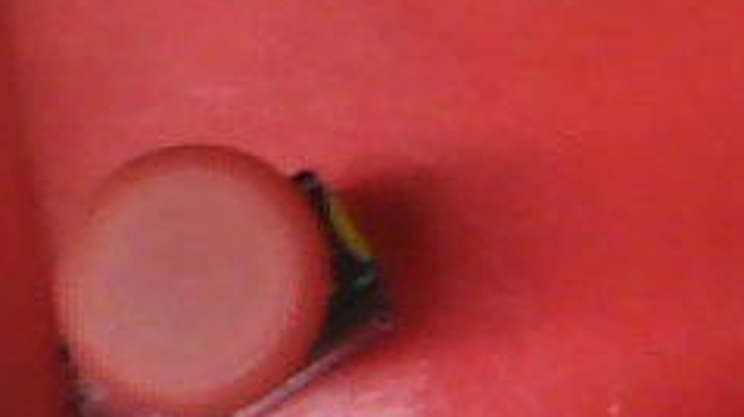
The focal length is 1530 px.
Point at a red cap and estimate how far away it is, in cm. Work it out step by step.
Location: (194, 266)
Edges: (60, 281), (331, 281)
Span in pixels = 331 - 60 = 271 px
Real span ≈ 3.8 cm
Distance from the camera = focal length * real span / span in pixels = 1530 * 3.8 / 271 = 21.5 cm
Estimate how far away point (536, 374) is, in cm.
28.3
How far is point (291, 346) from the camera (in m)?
0.213
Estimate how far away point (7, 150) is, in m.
0.283
